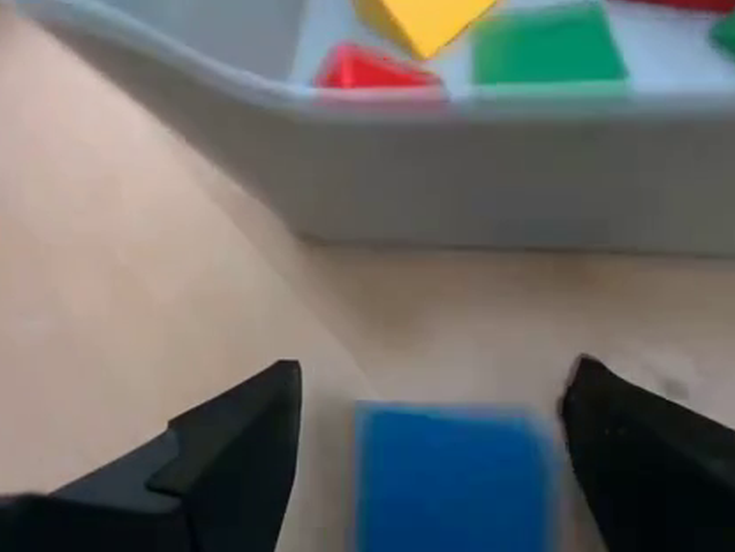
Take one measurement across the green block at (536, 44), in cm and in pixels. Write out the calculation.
Actual size ≈ 3.2 cm
Opposite edges: (473, 46), (613, 43)
Size in pixels = √((613 − 473)² + (46 − 43)²) = 140 px
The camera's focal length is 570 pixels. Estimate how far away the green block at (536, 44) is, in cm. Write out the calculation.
Depth = focal length × actual size / size in pixels = 570 × 3.2 / 140 = 13.0 cm
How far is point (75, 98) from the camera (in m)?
0.185
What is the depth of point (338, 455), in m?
0.117
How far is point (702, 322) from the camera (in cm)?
10.9
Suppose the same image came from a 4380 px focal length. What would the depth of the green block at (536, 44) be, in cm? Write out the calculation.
Depth = focal length × actual size / size in pixels = 4380 × 3.2 / 140 = 100.1 cm
